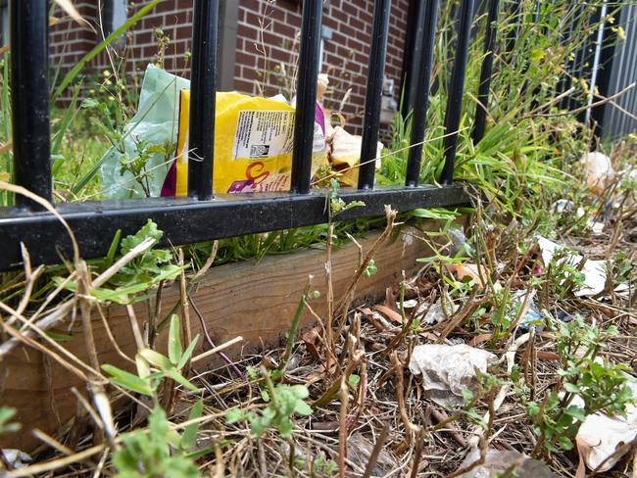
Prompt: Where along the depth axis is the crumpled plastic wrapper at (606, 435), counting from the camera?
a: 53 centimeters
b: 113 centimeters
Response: a

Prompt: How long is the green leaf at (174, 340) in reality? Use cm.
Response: 3 centimeters

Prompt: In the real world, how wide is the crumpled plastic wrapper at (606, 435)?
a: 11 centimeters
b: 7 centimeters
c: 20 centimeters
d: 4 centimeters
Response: b

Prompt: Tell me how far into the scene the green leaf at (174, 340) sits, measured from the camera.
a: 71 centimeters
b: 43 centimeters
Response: b

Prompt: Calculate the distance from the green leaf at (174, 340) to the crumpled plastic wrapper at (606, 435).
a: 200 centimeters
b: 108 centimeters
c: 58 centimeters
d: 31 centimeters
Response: d

